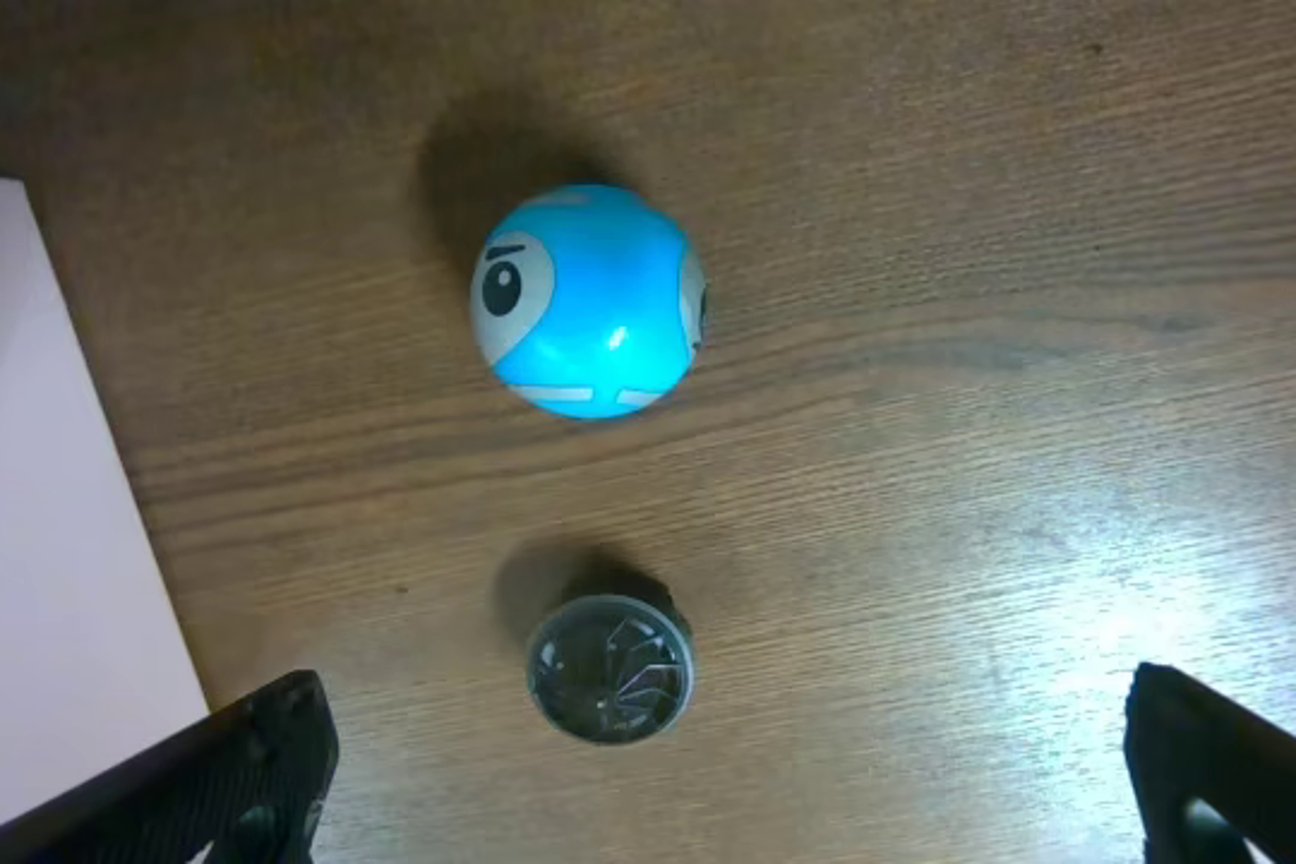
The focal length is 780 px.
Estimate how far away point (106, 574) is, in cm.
23.5
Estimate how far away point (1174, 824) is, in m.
0.08
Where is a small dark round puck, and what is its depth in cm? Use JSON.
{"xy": [608, 666], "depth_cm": 23.8}
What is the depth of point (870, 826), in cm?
28.0
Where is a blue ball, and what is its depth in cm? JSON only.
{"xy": [586, 303], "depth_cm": 17.9}
